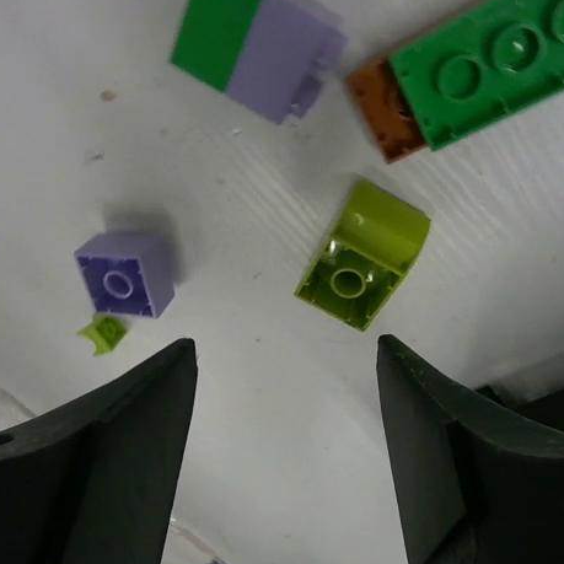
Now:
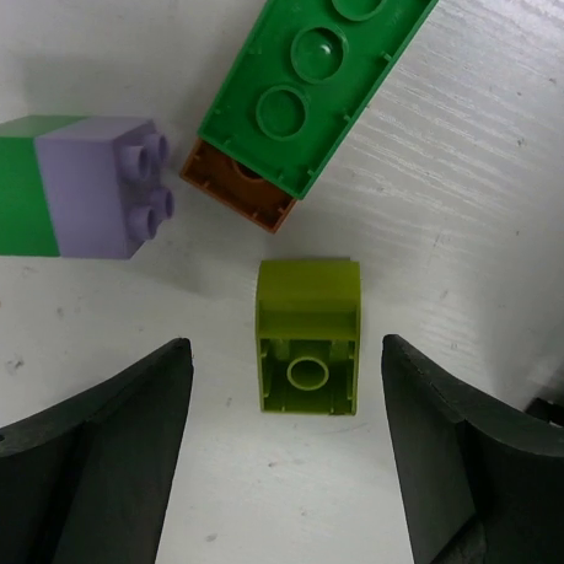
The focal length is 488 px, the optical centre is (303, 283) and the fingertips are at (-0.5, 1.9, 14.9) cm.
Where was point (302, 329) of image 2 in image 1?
[365, 247]
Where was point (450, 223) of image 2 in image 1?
[512, 226]
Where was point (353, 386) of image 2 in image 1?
[376, 309]
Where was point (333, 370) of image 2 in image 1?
[368, 290]
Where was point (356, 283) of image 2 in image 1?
[423, 235]
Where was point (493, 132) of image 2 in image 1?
out of view
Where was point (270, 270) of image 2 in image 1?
[365, 191]
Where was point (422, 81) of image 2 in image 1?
[562, 110]
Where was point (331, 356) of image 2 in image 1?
[374, 279]
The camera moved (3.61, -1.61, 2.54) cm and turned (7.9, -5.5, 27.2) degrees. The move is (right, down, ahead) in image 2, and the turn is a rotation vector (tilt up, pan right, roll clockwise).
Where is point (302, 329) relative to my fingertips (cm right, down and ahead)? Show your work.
Match in image 1: (365, 247)
Lens distortion: small
Corrected for the turn = (365, 247) rotated by (-7.9, 5.5, -27.2) degrees = (403, 276)
Parallax in x = 403 - 302 = 101 px
Pixels from centre = 403 - 303 = 100 px
Depth = (focal length * move right - pixels from centre * move ahead) / parallax = (488 * 3.61 - 100 * 2.54) / 101 = (1761.68 - 254) / 101 = 1507.68 / 101 = 14.9 cm
Right of the camera = (x - centre x) * depth / focal length = (302 - 303) * 14.9 / 488 = 0.0 cm
Down from the camera = (y - centre y) * depth / focal length = (329 - 283) * 14.9 / 488 = 1.4 cm
From the fingertips = (right, down, depth) - fingertips = (0.0, 1.4, 14.9) - (-0.5, 1.9, 14.9) = (0.5, -0.5, 0.0) cm
If I closed now, would that point be between the fingertips? yes
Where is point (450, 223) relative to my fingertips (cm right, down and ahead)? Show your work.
Match in image 1: (512, 226)
Lens distortion: small
Corrected for the turn = (512, 226) rotated by (-7.9, 5.5, -27.2) degrees = (528, 188)
Parallax in x = 528 - 450 = 78 px
Pixels from centre = 528 - 303 = 225 px
Depth = (focal length * move right - pixels from centre * move ahead) / parallax = (488 * 3.61 - 225 * 2.54) / 78 = (1761.68 - 571.5) / 78 = 1190.18 / 78 = 15.3 cm
Right of the camera = (x - centre x) * depth / focal length = (450 - 303) * 15.3 / 488 = 4.6 cm
Down from the camera = (y - centre y) * depth / focal length = (223 - 283) * 15.3 / 488 = -1.9 cm
From the fingertips = (right, down, depth) - fingertips = (4.6, -1.9, 15.3) - (-0.5, 1.9, 14.9) = (5.1, -3.8, 0.4) cm
If I closed now, would that point be between the fingertips? no
